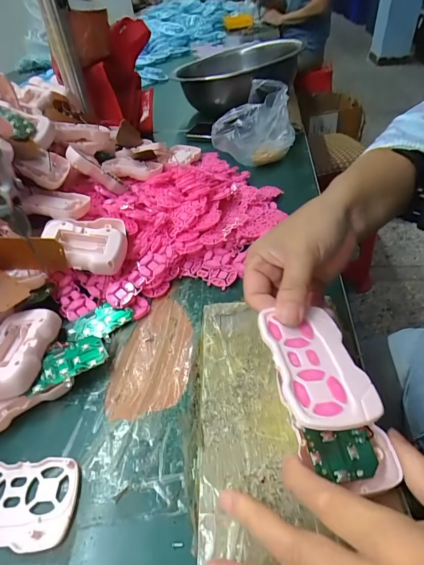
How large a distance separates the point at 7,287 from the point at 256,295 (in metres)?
0.241

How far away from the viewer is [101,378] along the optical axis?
307 millimetres

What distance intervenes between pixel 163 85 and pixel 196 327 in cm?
100.4

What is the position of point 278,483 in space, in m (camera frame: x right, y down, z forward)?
(0.041, 0.124, 0.211)

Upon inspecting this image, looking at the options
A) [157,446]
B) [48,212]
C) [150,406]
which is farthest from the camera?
[48,212]

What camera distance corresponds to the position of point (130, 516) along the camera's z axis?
0.225 metres

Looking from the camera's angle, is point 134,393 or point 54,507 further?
point 134,393

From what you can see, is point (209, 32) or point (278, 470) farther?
point (209, 32)

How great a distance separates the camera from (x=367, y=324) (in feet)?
4.146

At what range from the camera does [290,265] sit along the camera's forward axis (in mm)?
241

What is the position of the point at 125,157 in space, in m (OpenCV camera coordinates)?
(-0.139, -0.202, 0.549)

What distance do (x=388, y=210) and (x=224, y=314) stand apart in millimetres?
172

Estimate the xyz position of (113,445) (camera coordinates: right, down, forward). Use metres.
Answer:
(-0.076, 0.125, 0.261)

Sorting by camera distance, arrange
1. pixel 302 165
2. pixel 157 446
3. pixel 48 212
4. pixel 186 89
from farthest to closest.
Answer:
1. pixel 186 89
2. pixel 302 165
3. pixel 48 212
4. pixel 157 446

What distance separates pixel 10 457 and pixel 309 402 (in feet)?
0.748

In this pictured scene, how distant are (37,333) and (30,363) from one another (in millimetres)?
31

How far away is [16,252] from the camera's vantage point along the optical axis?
345 millimetres

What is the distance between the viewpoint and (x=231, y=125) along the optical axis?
57.2cm

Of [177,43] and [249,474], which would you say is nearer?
[249,474]

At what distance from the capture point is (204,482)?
214mm

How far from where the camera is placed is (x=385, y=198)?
29.2 centimetres

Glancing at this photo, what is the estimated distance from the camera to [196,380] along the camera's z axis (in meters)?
0.275

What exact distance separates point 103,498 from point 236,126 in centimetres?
54.2
